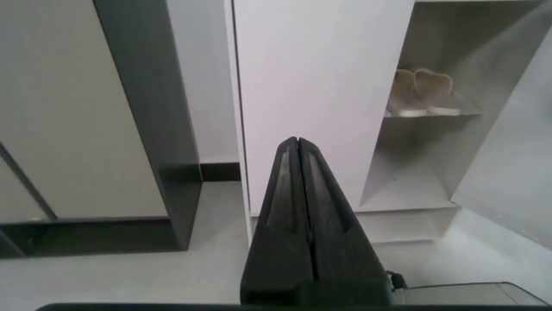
Please report the distance between the lens and the shelf at column 467, row 108. [centimetres]
Answer: 55.3
For this image, determine the depth of the spot at pixel column 372, row 75. [centimetres]
Answer: 42.9
How far is the spot at pixel column 97, row 204 from me, looking through this camera in centimetres?
Answer: 57.7
How far does the spot at pixel column 221, row 180 lie from the point of view of this shot in centimetres?
Answer: 89.4
How far does the spot at pixel column 241, row 244 lie from the point of view of this shot in centimetres?
Answer: 72.5
What's the camera's distance to the spot at pixel column 286, row 13 in centimetres?
Answer: 36.7
How far is the shelf at column 467, row 108 to the spot at pixel column 221, row 180 in centimetres?
Answer: 66.0
